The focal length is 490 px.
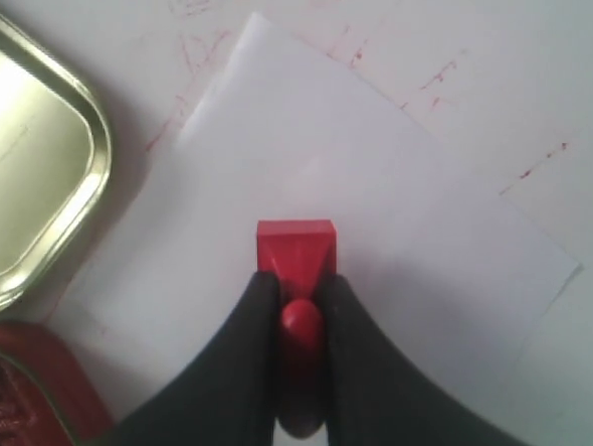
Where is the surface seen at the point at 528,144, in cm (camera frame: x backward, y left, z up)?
(-15.6, -7.3, 2.5)

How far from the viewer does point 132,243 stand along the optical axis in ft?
0.50

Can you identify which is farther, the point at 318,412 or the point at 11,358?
the point at 11,358

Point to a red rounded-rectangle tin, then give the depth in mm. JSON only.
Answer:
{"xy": [71, 409], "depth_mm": 151}

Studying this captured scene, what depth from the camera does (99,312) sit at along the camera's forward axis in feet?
0.51

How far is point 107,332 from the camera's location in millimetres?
155

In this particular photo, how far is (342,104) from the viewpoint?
153 millimetres

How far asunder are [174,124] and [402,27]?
77 millimetres

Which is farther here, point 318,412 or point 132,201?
point 132,201

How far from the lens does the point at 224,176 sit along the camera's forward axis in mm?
153

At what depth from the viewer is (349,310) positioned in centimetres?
10.1

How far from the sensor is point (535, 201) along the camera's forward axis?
158mm

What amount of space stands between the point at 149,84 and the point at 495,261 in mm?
121

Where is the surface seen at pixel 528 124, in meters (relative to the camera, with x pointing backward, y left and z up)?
(-0.156, -0.073, 0.031)

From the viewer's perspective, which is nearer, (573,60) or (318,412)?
(318,412)

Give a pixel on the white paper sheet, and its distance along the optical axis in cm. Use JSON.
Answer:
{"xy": [389, 204], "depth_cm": 15.6}

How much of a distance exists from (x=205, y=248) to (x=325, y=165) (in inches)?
1.78

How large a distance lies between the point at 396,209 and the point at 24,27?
0.412 ft

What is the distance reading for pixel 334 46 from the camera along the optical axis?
15.2 centimetres
